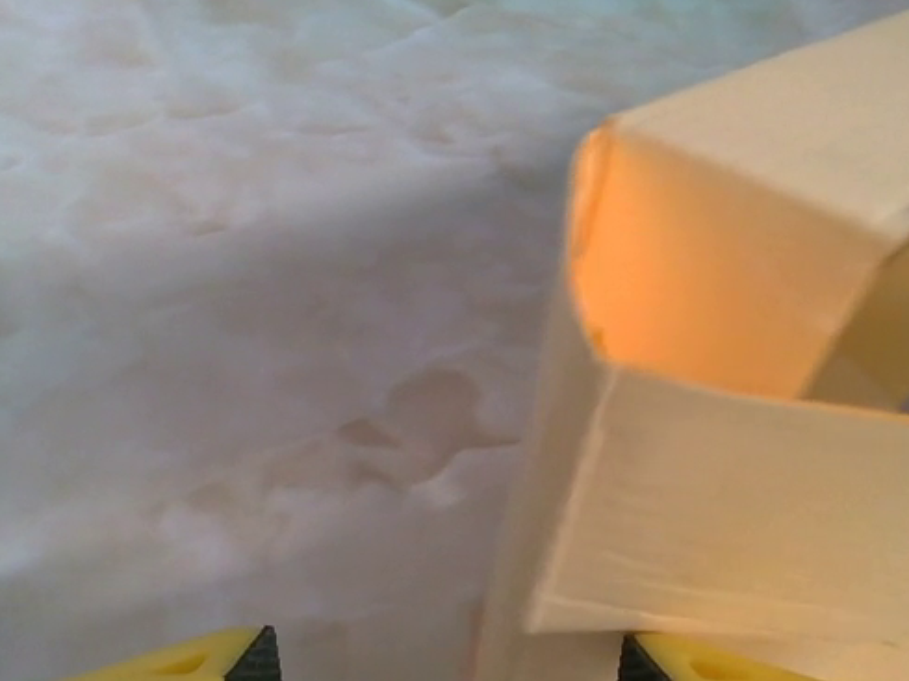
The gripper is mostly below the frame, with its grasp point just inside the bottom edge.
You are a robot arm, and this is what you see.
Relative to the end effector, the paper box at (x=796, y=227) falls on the right.
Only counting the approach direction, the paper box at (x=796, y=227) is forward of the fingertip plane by 1.3 cm.
